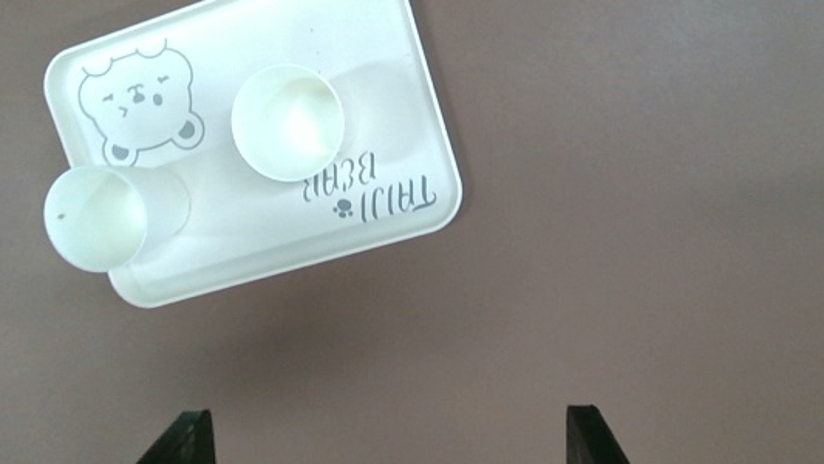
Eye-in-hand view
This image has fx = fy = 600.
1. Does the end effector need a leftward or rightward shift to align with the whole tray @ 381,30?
I'd say left.
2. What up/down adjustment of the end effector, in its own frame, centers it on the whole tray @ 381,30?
155 mm up.
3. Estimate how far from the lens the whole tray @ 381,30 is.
456 mm, roughly.
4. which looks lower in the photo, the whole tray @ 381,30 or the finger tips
The finger tips are lower in the photo.
